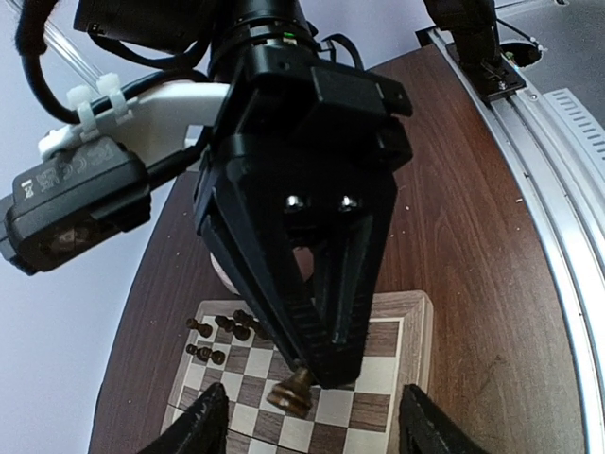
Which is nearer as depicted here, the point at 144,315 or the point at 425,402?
the point at 425,402

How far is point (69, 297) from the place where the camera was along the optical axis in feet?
1.65

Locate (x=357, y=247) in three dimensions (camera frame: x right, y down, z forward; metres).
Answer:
(0.017, 0.004, 0.115)

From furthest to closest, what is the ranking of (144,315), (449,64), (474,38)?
1. (144,315)
2. (449,64)
3. (474,38)

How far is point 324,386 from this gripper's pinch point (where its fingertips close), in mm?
10

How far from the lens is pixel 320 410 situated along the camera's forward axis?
0.23 m

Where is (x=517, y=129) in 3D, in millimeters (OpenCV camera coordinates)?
(239, -124, 301)

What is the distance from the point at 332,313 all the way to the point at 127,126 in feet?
0.32

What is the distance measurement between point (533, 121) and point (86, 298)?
2.635ft

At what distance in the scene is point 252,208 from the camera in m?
0.09

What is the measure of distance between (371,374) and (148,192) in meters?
0.21

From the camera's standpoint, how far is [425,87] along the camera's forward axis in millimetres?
439

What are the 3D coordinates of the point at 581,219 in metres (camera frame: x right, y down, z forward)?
(0.241, -0.015, 0.212)

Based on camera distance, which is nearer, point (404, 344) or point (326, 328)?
point (326, 328)

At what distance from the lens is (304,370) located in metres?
0.10

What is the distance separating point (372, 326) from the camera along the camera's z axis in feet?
0.83

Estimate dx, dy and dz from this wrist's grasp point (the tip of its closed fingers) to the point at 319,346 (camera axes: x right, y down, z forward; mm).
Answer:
(1, -17, 7)

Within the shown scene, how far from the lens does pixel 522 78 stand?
1.069 ft

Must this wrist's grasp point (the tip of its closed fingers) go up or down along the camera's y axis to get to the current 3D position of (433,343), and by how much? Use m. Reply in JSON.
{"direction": "down", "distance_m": 0.036}

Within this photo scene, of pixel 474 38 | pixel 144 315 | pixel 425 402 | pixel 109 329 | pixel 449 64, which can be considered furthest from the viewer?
pixel 109 329

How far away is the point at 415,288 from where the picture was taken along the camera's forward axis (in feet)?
0.91

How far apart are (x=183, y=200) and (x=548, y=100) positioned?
2.325 ft

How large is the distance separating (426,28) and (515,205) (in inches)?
19.22

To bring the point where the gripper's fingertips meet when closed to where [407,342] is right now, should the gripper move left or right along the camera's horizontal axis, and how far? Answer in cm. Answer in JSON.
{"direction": "right", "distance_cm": 7.3}

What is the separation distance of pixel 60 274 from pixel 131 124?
61.0 centimetres

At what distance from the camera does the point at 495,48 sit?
0.34 meters
